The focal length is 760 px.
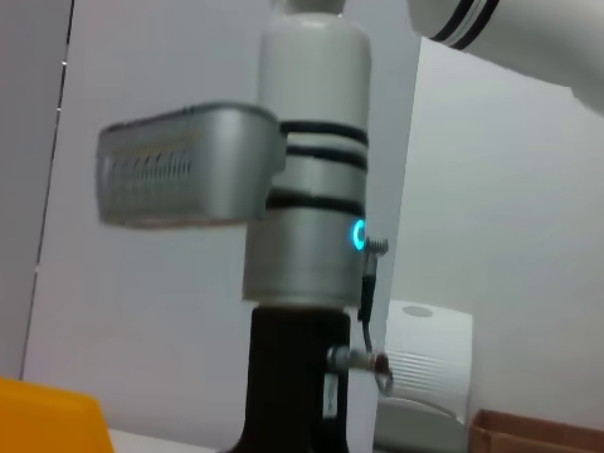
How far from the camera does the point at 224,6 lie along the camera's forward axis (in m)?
0.843

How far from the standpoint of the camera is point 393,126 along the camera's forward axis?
0.827 metres

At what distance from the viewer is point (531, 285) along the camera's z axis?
2.456m

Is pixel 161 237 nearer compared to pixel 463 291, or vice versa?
pixel 161 237

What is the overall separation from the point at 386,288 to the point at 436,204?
1.651 metres

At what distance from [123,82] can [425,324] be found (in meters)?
1.854

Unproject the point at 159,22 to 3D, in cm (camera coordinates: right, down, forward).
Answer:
(-16.0, -23.0, 85.1)

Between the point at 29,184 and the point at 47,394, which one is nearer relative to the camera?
the point at 47,394

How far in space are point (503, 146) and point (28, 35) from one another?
1875 millimetres

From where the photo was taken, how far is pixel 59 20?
838mm

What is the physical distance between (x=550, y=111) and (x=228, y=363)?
184.6 cm

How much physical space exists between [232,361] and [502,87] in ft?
5.960

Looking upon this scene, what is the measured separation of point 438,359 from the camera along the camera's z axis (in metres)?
2.565

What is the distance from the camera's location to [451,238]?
2.459m

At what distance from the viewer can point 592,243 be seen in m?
2.424

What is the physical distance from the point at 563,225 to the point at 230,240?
1.811 m

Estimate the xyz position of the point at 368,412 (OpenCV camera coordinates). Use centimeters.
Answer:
(7.0, 19.9, 83.2)

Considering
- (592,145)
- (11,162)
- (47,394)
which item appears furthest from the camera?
(592,145)

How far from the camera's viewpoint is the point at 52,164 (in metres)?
0.863

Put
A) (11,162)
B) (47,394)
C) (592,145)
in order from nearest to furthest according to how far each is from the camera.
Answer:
(47,394) < (11,162) < (592,145)

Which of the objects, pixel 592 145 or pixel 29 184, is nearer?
pixel 29 184

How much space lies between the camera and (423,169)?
244.3 cm

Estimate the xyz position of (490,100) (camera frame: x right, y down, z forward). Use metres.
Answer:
(0.588, -0.397, 2.418)
